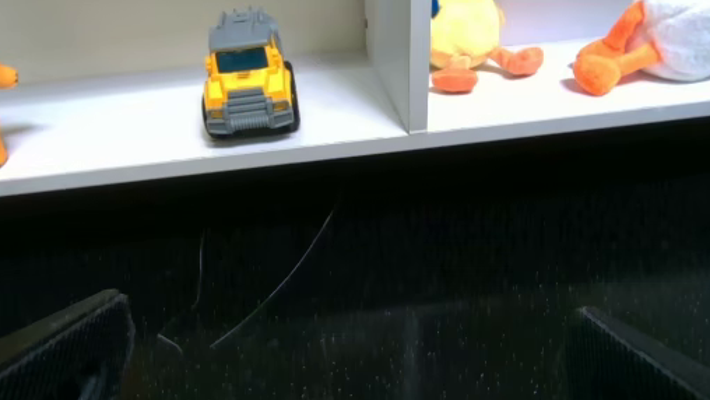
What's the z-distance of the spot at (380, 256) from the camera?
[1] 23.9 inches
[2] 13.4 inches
2
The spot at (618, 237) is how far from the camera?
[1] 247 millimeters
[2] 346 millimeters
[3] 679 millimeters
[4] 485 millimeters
2
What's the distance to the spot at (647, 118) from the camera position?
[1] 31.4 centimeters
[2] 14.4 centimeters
1
